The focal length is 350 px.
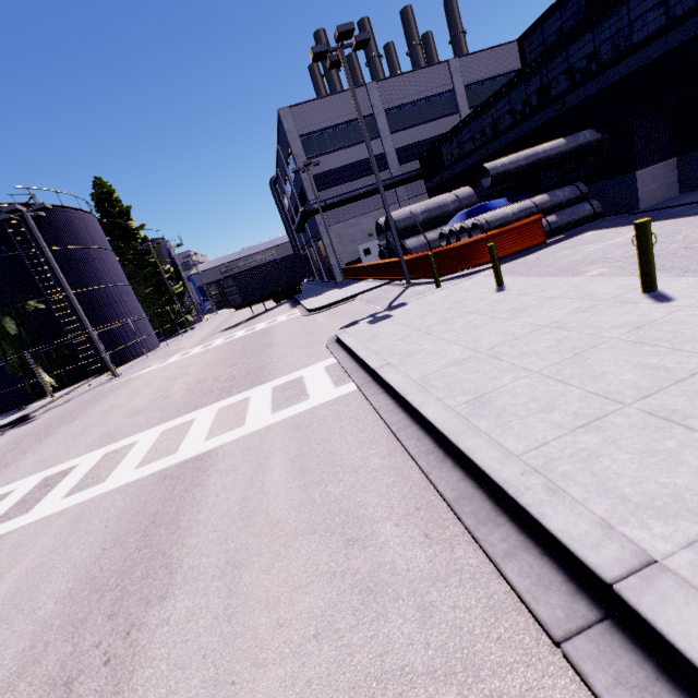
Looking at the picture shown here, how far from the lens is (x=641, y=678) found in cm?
177

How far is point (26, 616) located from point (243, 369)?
8.46 m

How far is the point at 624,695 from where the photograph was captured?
1.73m

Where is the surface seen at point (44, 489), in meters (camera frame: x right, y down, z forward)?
(-6.51, 2.99, 7.45)

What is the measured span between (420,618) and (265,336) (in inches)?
624

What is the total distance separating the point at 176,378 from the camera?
47.8 ft

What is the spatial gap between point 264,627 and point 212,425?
543cm

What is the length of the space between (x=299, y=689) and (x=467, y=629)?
1.17 meters

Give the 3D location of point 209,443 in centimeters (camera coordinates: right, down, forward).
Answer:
(-270, 183, 677)

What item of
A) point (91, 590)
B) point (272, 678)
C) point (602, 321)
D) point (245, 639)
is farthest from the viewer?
point (602, 321)

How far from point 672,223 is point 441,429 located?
12.0 meters

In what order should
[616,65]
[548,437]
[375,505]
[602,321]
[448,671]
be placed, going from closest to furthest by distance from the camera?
[448,671]
[548,437]
[375,505]
[602,321]
[616,65]

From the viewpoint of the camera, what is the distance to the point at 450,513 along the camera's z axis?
324 centimetres

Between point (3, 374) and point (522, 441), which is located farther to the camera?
point (3, 374)

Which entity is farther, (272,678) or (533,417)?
(533,417)

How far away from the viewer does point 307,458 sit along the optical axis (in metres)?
5.02

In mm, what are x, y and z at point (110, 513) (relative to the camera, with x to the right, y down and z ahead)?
(-3721, 2563, 5449)

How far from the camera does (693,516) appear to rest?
223 cm

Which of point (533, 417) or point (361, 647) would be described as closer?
point (361, 647)

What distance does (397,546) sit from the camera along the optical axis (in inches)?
122

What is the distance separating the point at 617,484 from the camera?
263 cm

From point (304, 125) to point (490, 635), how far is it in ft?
115

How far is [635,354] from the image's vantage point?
13.8ft
